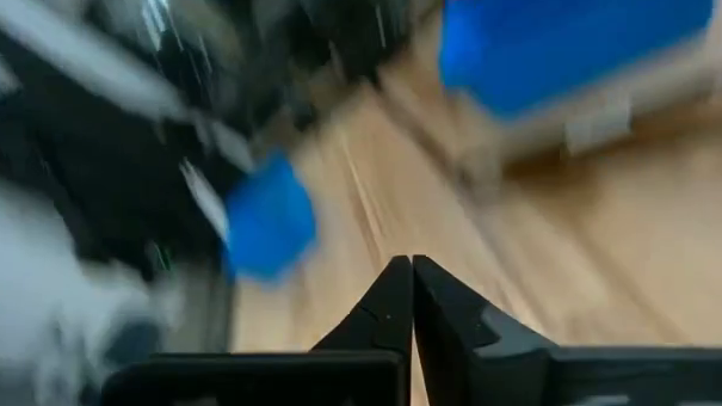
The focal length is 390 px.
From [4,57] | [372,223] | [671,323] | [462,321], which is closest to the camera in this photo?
[462,321]

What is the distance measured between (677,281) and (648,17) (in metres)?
0.141

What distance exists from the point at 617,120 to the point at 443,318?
223 mm

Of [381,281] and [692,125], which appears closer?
[381,281]

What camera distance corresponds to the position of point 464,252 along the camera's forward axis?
0.962ft

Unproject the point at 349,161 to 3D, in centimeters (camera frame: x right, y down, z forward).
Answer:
(-1.5, -5.3, 50.3)

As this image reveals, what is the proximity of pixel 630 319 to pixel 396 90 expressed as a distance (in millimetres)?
401

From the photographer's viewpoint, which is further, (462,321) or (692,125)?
(692,125)

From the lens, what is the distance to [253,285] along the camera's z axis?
0.499m

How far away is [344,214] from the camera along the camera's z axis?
0.441 meters

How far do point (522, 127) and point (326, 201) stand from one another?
278 mm

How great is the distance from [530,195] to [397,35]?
1.341ft

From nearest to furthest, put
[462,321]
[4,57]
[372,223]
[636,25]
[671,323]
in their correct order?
[462,321], [671,323], [636,25], [372,223], [4,57]

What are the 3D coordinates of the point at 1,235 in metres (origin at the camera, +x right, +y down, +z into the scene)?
(-0.605, 0.055, 0.674)

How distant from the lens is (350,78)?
63.2cm

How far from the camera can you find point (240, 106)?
65.6 centimetres

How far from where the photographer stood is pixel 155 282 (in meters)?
0.796

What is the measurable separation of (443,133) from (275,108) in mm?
357

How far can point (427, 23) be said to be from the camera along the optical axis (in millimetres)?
567

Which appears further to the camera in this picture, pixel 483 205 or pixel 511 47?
pixel 483 205

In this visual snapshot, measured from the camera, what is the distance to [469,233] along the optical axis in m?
0.300

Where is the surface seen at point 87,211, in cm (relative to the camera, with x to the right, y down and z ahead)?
(-48.7, 1.6, 70.7)

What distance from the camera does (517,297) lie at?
244mm
